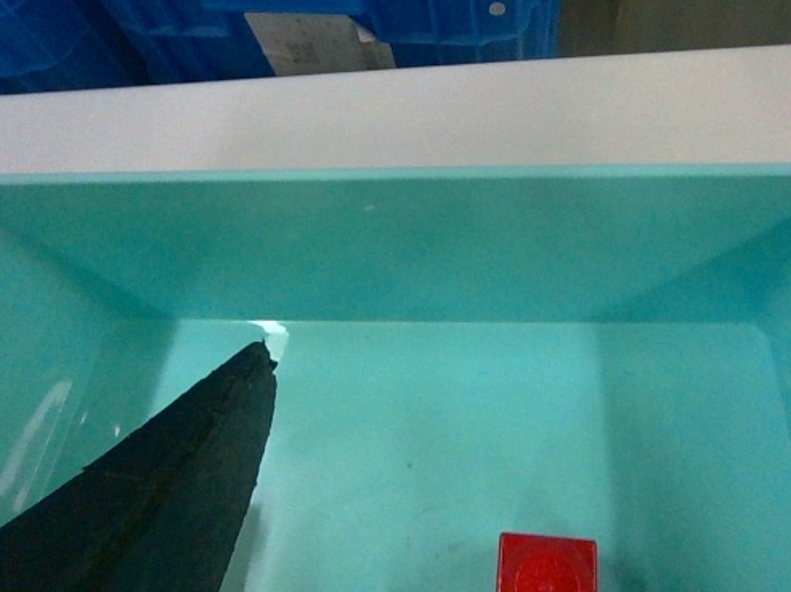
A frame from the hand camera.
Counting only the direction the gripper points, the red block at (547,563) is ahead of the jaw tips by 0.032m.
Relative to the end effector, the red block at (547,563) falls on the right.
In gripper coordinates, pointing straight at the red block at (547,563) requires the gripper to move down.
